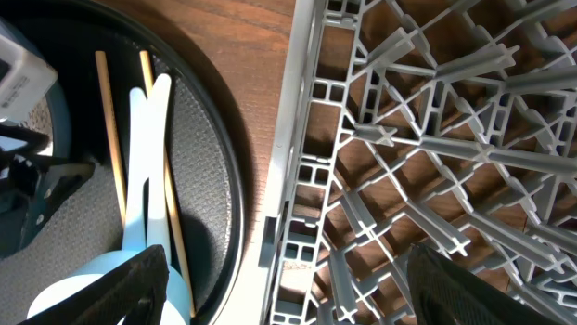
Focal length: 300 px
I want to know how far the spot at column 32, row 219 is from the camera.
around 19.3 cm

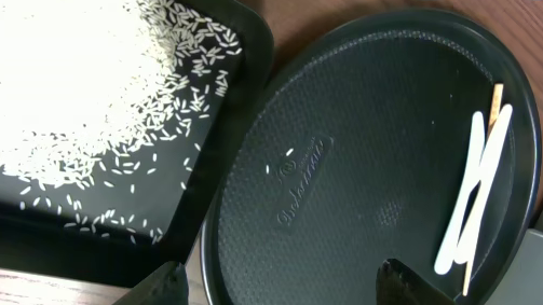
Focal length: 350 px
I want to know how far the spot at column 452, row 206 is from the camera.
around 35.5 cm

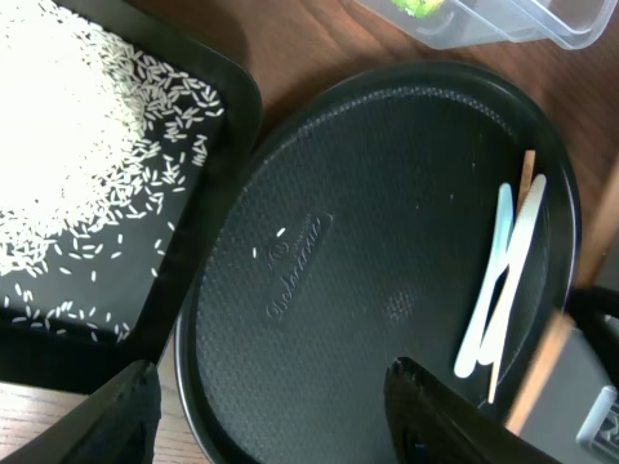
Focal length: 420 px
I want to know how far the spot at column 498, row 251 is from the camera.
around 36.2 cm

